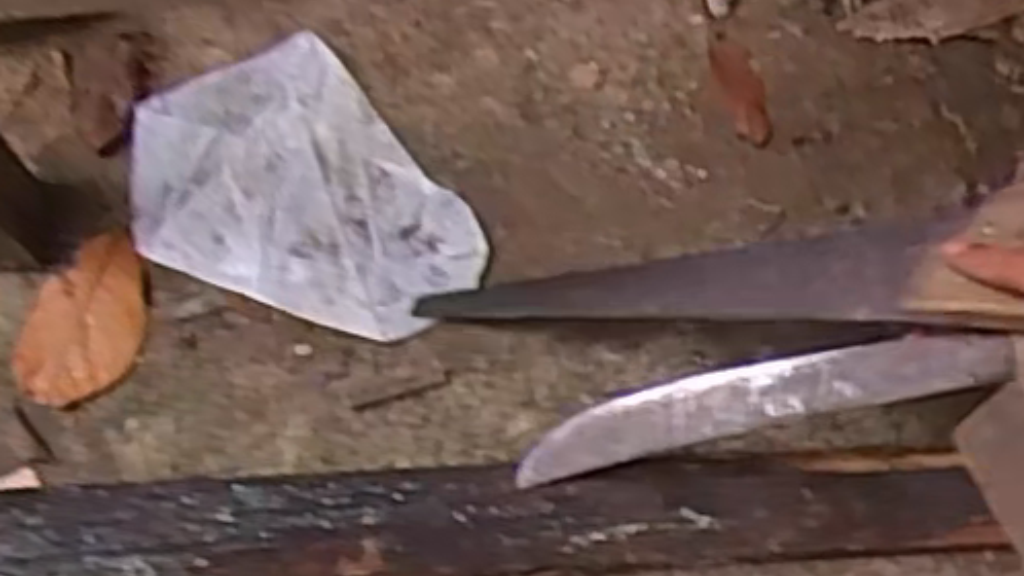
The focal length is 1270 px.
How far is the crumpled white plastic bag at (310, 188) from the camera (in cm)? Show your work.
Edges: (179, 84), (403, 340)
Actual span ≈ 19.5 cm
Apparent span = sqrt((403 - 179)^2 + (340 - 84)^2) = 340 px
Depth = focal length * actual span / apparent span = 1270 * 19.5 / 340 = 72.8 cm
